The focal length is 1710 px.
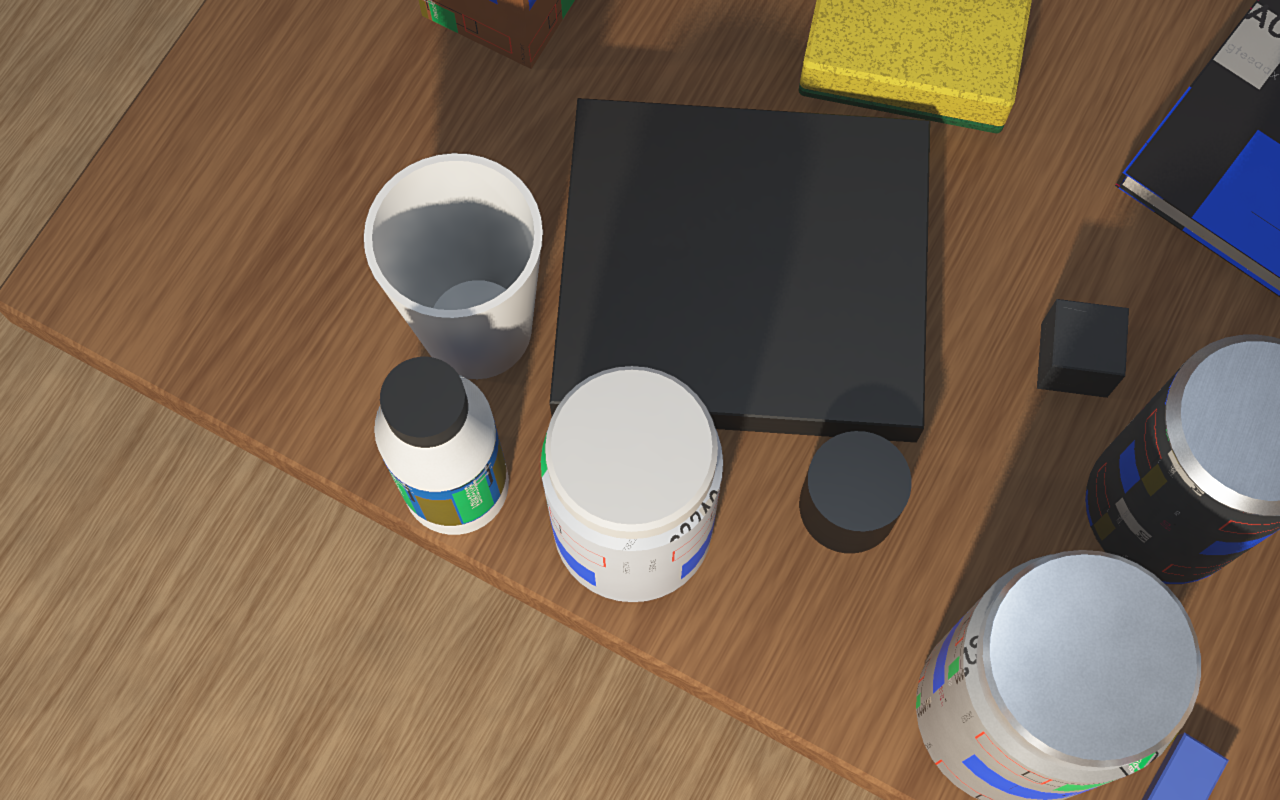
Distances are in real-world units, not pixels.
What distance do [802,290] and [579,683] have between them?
2.267 feet

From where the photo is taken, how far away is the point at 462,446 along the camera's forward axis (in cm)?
62.0

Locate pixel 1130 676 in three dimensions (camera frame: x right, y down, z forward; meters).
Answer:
(0.159, 0.090, 0.556)

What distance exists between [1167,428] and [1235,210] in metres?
0.181

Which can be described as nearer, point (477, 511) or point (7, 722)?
point (477, 511)

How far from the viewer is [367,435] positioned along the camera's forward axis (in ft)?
2.357

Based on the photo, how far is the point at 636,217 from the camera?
2.381ft

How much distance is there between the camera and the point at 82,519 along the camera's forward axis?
138.3 centimetres

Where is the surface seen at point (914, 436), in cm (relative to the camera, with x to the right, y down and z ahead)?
(11.4, 1.5, 70.9)

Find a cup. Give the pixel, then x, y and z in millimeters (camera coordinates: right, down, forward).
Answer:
(459, 259), at (-76, -59, 717)

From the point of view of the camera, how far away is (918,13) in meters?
0.748

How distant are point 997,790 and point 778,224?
0.815ft

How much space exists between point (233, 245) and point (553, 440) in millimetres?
225

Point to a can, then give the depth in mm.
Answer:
[1195, 465], 589 mm

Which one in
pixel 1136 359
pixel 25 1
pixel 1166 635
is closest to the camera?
pixel 1166 635

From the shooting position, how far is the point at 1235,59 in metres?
0.757

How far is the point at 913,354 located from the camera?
70.7 centimetres

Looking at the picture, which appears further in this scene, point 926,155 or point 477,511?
point 926,155

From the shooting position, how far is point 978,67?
2.428 ft
